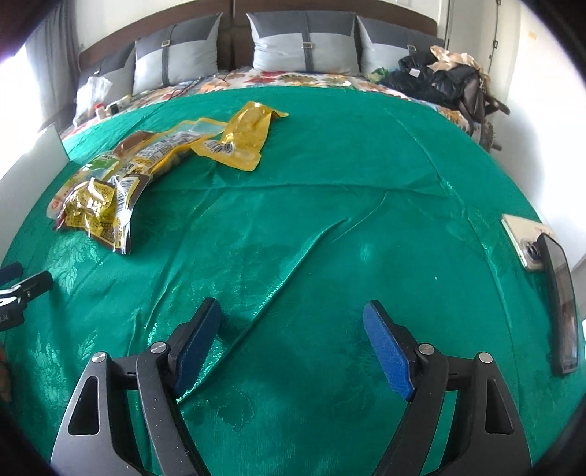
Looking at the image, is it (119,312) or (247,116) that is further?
(247,116)

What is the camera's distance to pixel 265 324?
11.2 centimetres

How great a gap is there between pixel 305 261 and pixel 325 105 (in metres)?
0.302

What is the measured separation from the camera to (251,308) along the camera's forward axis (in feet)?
0.386

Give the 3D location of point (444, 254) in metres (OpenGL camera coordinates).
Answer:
(0.114, -0.010, -0.138)

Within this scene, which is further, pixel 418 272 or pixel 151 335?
pixel 418 272

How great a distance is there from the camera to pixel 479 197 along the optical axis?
18.3cm

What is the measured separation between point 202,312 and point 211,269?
0.134 ft

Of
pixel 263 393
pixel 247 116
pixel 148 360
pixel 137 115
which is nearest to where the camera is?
pixel 148 360

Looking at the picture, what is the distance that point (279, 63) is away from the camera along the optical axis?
0.853 metres

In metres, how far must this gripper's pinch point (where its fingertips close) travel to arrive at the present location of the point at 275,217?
0.062

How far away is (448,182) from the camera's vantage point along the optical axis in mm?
195

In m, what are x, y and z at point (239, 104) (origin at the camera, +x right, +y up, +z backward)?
(-0.086, 0.235, -0.329)

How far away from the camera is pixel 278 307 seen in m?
0.118

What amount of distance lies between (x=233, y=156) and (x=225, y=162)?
1.1cm

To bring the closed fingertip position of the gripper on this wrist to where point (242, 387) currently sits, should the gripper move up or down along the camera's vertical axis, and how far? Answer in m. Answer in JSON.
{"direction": "down", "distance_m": 0.034}

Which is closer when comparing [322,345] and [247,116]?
[322,345]

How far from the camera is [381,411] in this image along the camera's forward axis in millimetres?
81

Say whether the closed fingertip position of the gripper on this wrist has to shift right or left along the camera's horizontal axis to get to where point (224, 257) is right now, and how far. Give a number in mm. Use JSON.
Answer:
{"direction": "left", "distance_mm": 42}

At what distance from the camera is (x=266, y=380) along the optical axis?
3.70 inches

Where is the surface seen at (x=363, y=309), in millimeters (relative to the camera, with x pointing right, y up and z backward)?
(41, -38, -117)

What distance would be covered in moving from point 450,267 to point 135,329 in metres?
0.212

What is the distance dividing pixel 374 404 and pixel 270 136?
0.861ft

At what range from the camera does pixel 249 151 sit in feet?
0.648

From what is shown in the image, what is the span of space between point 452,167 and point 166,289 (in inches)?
12.57

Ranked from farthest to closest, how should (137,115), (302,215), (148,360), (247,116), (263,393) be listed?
(137,115) > (247,116) > (302,215) > (263,393) > (148,360)

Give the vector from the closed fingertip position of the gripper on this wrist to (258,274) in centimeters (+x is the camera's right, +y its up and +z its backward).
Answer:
(-1.9, 1.7, -0.2)
